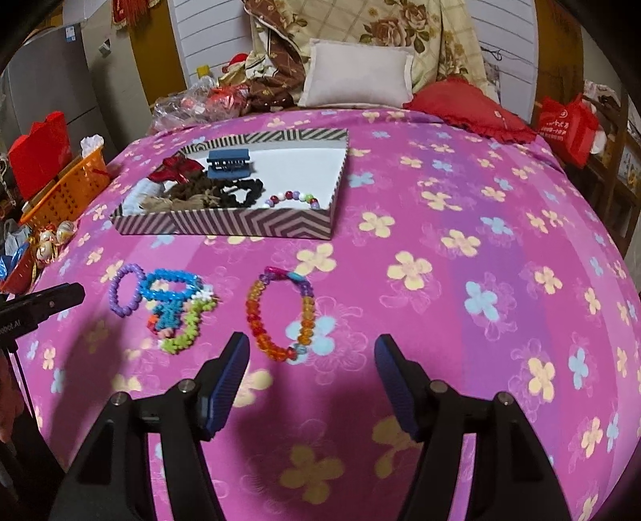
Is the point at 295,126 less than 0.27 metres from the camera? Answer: no
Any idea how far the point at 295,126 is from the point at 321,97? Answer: 0.406 metres
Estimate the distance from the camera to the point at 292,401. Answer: 0.141 metres
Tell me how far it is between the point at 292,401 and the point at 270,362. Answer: 0.032 metres
